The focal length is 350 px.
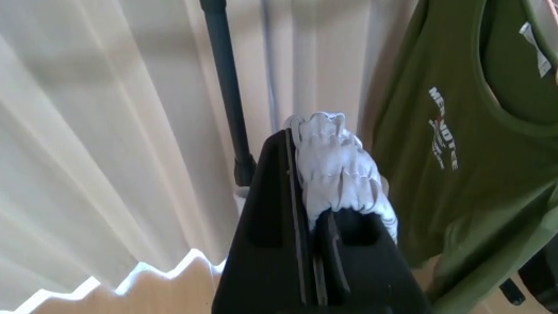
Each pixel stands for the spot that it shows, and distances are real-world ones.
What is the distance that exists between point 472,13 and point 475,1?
0.014m

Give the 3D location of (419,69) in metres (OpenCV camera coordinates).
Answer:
(0.230, -0.143, 0.567)

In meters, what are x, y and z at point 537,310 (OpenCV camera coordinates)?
(0.819, 0.487, 1.092)

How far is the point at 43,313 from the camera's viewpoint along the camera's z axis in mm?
1090

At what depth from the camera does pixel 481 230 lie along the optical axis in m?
0.458

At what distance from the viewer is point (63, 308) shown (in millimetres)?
1095

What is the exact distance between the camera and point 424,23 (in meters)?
0.533

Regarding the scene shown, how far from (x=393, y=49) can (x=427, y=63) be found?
0.109 meters

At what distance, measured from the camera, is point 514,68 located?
1.232ft

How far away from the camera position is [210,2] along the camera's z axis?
288mm

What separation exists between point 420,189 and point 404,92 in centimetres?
17.7

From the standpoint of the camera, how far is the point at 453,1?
451 millimetres

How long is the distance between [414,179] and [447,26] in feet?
0.909

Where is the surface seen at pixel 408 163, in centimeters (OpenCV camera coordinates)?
(24.4, 1.2, 65.2)

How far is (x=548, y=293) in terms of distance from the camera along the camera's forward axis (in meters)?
1.073

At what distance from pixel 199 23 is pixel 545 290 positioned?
1.277 m

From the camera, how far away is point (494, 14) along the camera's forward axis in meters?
0.387
